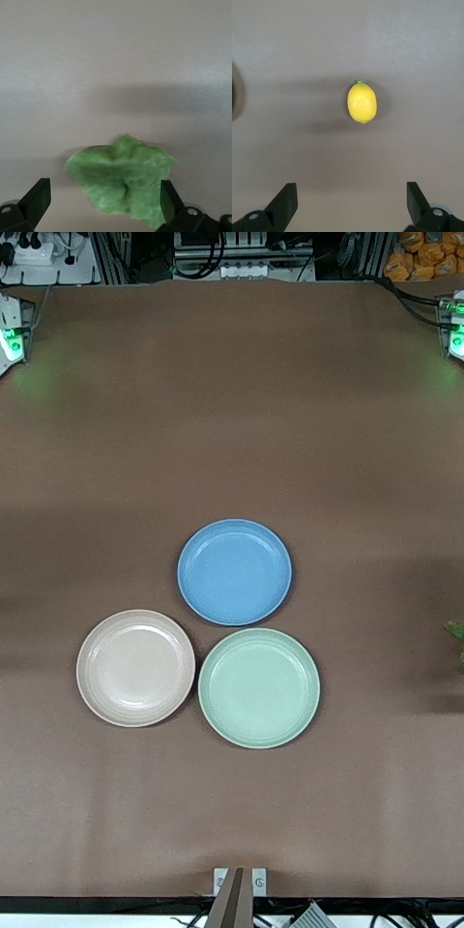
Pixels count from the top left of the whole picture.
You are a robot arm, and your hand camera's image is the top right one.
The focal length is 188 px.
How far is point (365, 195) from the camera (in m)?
0.51
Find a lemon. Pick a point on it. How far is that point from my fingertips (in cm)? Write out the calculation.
Where the fingertips would meet: at (352, 184), depth ≈ 16.4 cm
Lemon: at (361, 101), depth ≈ 38.2 cm
Ahead = object depth − fingertip depth = 38.2 − 16.4 = 21.8 cm
Right of the fingertips ≈ 0.5 cm
Down from the fingertips ≈ -9.0 cm
Straight-line distance = √(ahead² + right² + down²) = √(21.8² + 0.5² + (-9.0)²) = 23.6 cm
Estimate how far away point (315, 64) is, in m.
0.43
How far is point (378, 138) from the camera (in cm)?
46.6
